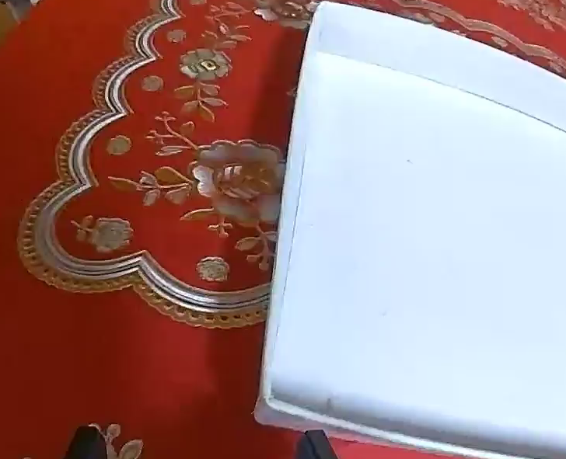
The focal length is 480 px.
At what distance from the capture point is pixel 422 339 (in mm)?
176

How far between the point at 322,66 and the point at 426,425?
0.610 feet

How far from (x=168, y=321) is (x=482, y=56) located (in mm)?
220

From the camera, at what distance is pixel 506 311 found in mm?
189

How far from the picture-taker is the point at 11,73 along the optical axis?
23.2cm

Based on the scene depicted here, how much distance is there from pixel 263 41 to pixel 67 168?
134 mm

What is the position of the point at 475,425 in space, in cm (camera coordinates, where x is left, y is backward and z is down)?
(-7.6, -16.1, 6.9)

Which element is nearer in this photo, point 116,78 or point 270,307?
point 270,307

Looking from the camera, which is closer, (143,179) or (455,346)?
(455,346)

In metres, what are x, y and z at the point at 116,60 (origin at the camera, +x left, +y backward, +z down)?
(0.086, -0.242, -0.096)

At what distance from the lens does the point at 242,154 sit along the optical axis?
0.21 metres

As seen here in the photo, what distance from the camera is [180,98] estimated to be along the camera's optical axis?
22.9 cm

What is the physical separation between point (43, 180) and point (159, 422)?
0.392ft

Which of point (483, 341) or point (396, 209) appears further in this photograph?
point (396, 209)

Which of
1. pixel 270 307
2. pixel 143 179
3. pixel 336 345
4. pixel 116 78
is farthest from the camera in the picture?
pixel 116 78

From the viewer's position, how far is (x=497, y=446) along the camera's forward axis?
0.16 metres

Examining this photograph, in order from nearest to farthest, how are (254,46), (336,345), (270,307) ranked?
(270,307) → (336,345) → (254,46)

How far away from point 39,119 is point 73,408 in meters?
0.15

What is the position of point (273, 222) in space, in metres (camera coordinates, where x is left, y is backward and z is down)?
(0.004, -0.196, -0.003)

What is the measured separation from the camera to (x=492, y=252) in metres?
0.20

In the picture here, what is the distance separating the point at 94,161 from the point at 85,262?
5.2 centimetres

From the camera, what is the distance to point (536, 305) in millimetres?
193

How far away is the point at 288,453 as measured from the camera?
148 mm
